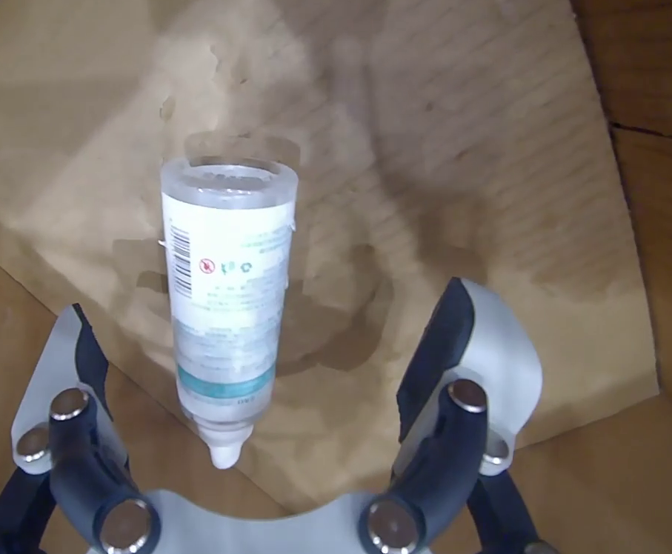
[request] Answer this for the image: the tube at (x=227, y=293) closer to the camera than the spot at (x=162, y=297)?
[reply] yes
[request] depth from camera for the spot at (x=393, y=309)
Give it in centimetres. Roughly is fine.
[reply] It's roughly 15 cm from the lens.
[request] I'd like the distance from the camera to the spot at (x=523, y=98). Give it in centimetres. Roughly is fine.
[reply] 11 cm or so.
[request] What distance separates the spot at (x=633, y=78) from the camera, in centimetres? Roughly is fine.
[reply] The spot at (x=633, y=78) sits about 10 cm away.
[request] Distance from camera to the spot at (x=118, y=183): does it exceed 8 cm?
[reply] yes
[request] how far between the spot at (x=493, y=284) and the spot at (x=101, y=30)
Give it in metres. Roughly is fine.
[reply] approx 0.16 m
